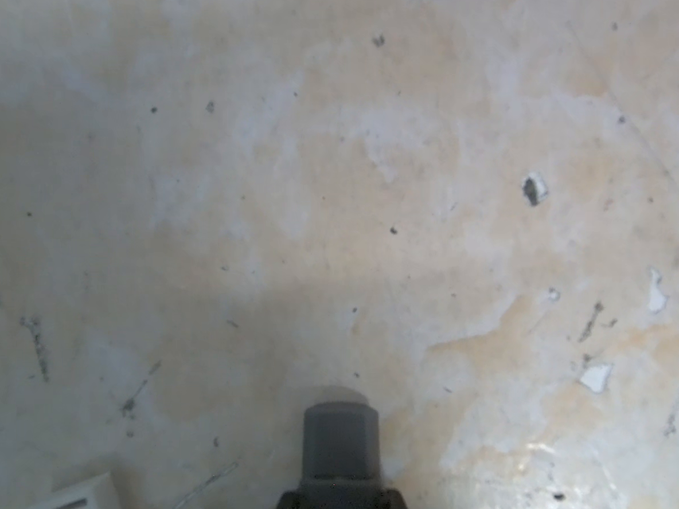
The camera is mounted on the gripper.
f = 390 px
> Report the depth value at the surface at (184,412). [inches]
~3.6 in.
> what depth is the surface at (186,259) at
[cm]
~9.3 cm.
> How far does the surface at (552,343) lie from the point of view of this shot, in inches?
~3.5 in.
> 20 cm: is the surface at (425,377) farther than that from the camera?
Nope.
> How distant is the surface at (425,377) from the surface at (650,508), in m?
~0.060 m.
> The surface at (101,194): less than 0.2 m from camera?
Yep.
